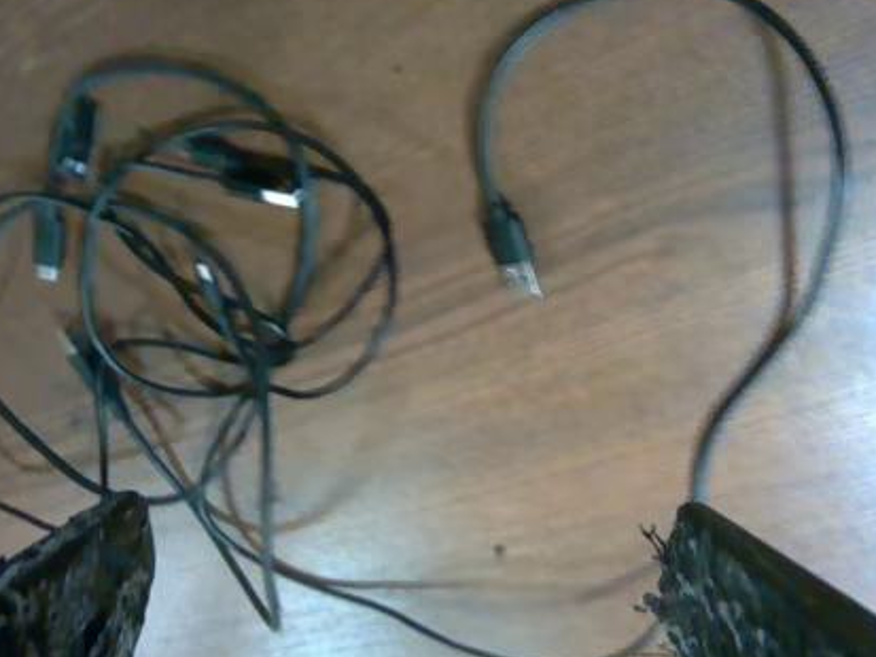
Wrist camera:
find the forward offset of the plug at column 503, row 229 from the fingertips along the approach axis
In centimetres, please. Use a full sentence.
The approach-axis offset between the TCP and the plug at column 503, row 229 is 15.6 centimetres.

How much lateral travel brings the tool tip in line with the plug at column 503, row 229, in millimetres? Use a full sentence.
Relative to the jaws, the side-to-side position of the plug at column 503, row 229 is 30 millimetres right.

